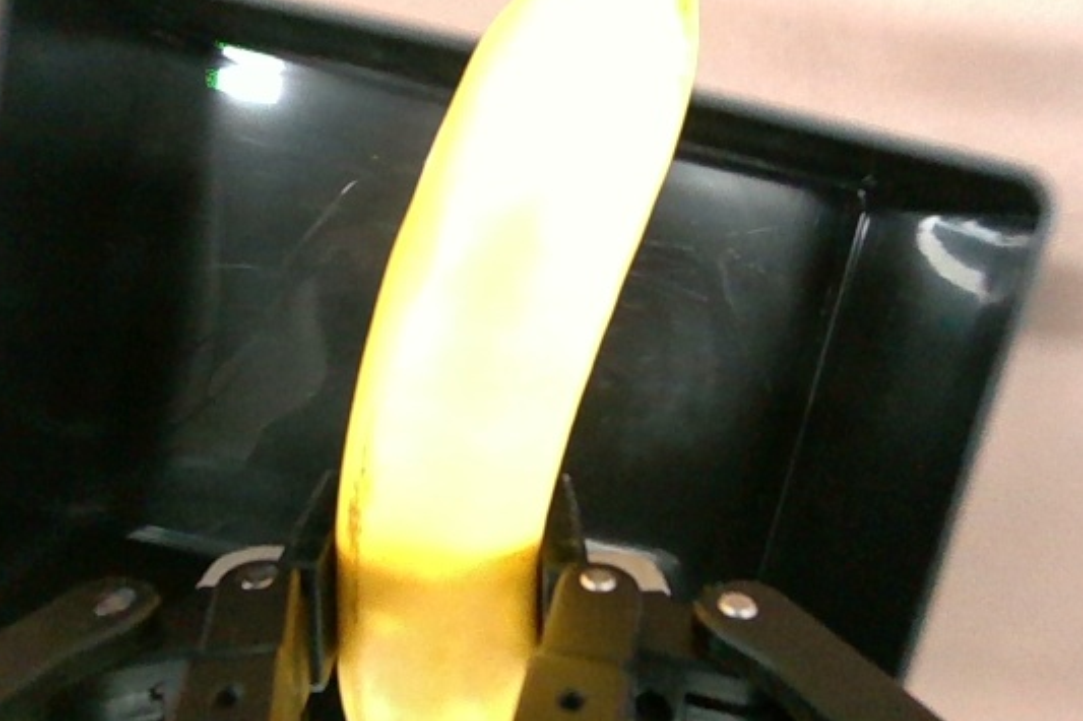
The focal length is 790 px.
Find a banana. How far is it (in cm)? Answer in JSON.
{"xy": [549, 161], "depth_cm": 11.6}
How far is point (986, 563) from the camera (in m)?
0.336
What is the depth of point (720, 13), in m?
0.313
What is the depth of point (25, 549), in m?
0.306
